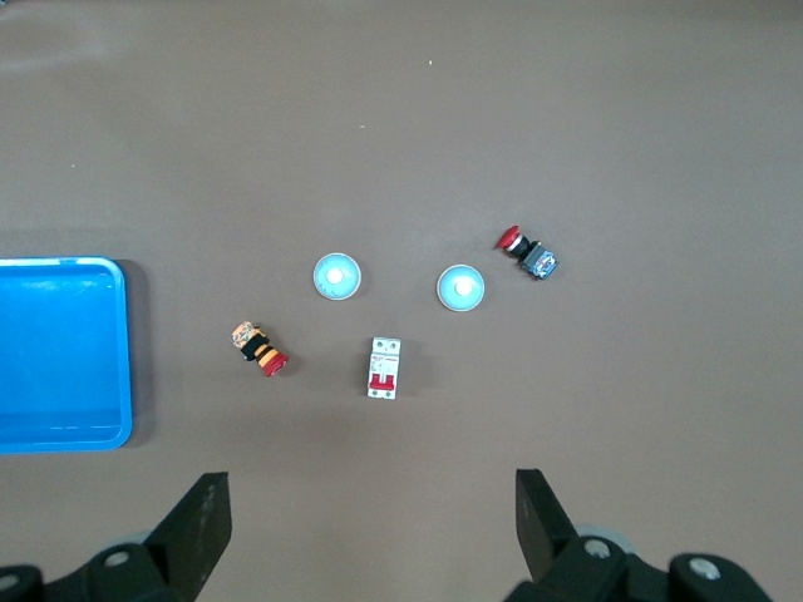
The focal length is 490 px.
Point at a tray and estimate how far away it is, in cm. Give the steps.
Position in the image: (65, 373)
Edges: (65, 257), (65, 450)
Apparent size = 450 − 257 = 193 px
Actual size ≈ 26.0 cm
Distance = focal length × actual size / apparent size = 490 × 26.0 / 193 = 66.0 cm
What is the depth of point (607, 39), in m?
0.656
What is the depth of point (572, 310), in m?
0.670
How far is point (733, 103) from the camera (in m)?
0.657
